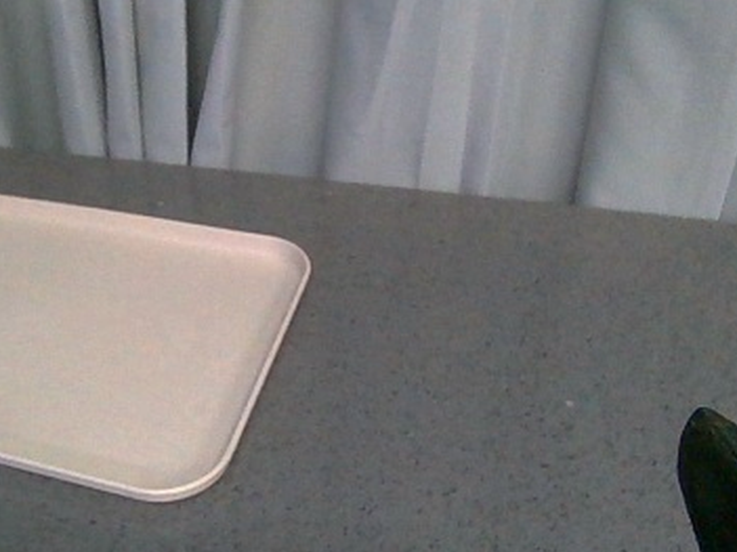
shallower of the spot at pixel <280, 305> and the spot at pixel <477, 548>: the spot at pixel <477, 548>
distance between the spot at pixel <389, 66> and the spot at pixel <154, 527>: 0.347 m
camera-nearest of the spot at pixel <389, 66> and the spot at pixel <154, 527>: the spot at pixel <154, 527>
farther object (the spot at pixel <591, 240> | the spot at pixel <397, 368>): the spot at pixel <591, 240>
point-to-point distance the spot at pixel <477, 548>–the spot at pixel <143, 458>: 0.164 m
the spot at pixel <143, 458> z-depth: 0.409 m
